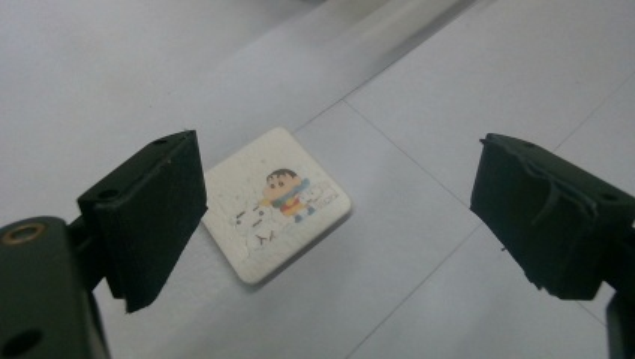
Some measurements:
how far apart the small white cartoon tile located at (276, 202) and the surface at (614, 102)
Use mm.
181

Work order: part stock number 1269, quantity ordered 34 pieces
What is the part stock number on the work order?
The part stock number is 1269.

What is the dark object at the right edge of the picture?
It is one of the gripper's fingers, with a dark, blocky pad.

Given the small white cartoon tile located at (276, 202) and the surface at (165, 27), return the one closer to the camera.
small white cartoon tile located at (276, 202)

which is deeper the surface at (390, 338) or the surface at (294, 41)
surface at (294, 41)

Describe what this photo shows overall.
A pale square piece with rounded corners and a cartoon figure printed on it lies on a light grey surface crossed by thin dark lines. Dark gripper fingers reach in from the left and right edges. The view is slightly blurry and looks down at an angle.

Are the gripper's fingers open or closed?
The fingers are open, with a wide gap between them.

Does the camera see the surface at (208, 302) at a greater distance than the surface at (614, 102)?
No

